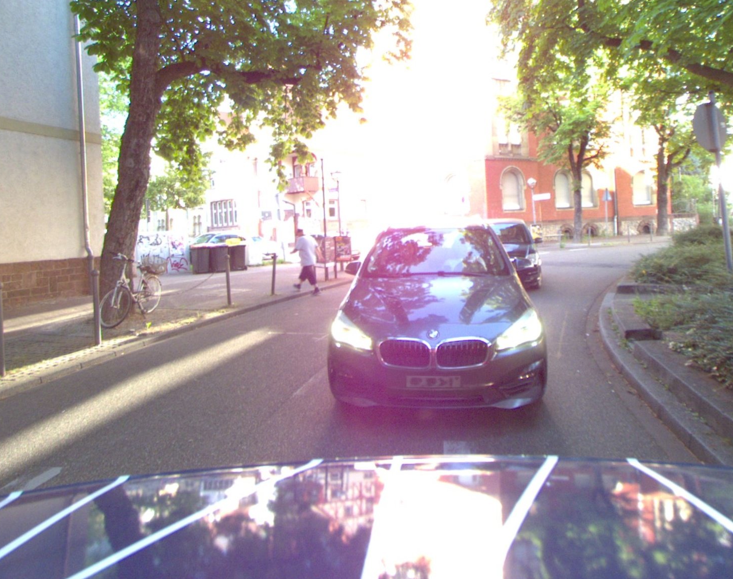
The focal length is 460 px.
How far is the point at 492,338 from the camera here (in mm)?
3400

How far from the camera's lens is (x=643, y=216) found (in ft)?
97.9

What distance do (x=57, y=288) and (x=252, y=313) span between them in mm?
5024

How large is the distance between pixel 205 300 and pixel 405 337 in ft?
28.7

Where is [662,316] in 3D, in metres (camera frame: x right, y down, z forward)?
(3.55, 0.32, 5.27)

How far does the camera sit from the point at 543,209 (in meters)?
28.0

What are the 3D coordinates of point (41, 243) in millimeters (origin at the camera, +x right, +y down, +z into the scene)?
(-7132, -1072, 10687)

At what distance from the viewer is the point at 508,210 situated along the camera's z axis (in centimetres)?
2664

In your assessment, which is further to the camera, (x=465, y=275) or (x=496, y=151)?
(x=496, y=151)

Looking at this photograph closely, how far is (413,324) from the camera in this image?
142 inches

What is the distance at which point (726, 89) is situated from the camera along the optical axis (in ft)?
32.8

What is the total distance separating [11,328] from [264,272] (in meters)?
9.53

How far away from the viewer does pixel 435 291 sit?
4.15m

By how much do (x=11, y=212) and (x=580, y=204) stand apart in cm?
2482

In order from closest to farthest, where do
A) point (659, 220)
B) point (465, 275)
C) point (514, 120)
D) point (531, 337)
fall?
1. point (531, 337)
2. point (465, 275)
3. point (514, 120)
4. point (659, 220)

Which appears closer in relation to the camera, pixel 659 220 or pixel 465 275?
pixel 465 275

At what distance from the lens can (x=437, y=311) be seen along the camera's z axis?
151 inches

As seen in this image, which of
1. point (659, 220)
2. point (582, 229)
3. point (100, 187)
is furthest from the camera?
point (659, 220)

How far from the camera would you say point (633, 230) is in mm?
29846

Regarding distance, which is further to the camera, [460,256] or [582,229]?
[582,229]

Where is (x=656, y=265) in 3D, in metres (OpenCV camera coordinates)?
(6.12, -0.49, 9.14)

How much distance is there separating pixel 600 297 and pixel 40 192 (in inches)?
487

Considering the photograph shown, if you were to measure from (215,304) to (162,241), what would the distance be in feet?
28.3
